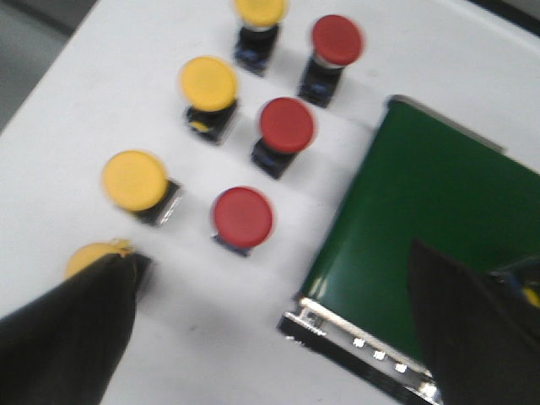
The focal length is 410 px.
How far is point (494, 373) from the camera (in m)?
0.073
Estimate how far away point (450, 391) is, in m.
0.087
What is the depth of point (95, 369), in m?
0.084
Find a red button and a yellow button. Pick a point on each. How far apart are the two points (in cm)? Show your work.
Red button: at (242, 215), depth ≈ 25.0 cm
Yellow button: at (207, 78), depth ≈ 26.9 cm
Difference in the image plane ≈ 9.1 cm
Depth difference = 26.9 − 25.0 = 1.9 cm
Straight-line distance = √(difference in the image plane² + depth difference²) = √(9.1² + 1.9²) = 9.3 cm
